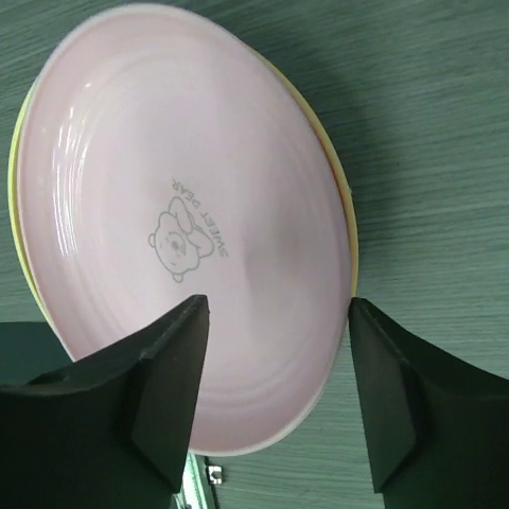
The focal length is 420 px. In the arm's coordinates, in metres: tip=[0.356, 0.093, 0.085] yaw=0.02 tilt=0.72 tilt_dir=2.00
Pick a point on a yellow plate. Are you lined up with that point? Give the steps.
Yellow plate: pixel (315, 122)
Spot straight below the gripper: (297, 285)
Error right in the image: about 0.007 m
Error up in the image: about 0.064 m
Image right, in the arm's axes = (cos(yaw), sin(yaw)) = (cos(0.02), sin(0.02)) = (1.000, 0.020)
Image up, in the arm's axes = (-sin(yaw), cos(yaw)) = (-0.020, 1.000)
Move = error right * image right + error up * image up = 0.007 * (1.000, 0.020) + 0.064 * (-0.020, 1.000) = (0.006, 0.064) m
Goal = tip + move = (0.356, 0.093) + (0.006, 0.064) = (0.362, 0.157) m
Length of the move = sqrt(0.006^2 + 0.064^2) = 0.064 m
Lined up (within 0.02 m)? 0.064 >= 0.02, so no
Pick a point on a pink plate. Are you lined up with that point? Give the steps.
Pink plate: pixel (175, 179)
Spot straight below the gripper: (297, 285)
Error right in the image: about -0.061 m
Error up in the image: about 0.041 m
Image right, in the arm's axes = (cos(yaw), sin(yaw)) = (cos(0.02), sin(0.02)) = (1.000, 0.020)
Image up, in the arm's axes = (-sin(yaw), cos(yaw)) = (-0.020, 1.000)
Move = error right * image right + error up * image up = -0.061 * (1.000, 0.020) + 0.041 * (-0.020, 1.000) = (-0.062, 0.040) m
Goal = tip + move = (0.356, 0.093) + (-0.062, 0.040) = (0.294, 0.133) m
Length of the move = sqrt((-0.062)^2 + 0.040^2) = 0.074 m
Lined up (within 0.02 m)? 0.074 >= 0.02, so no
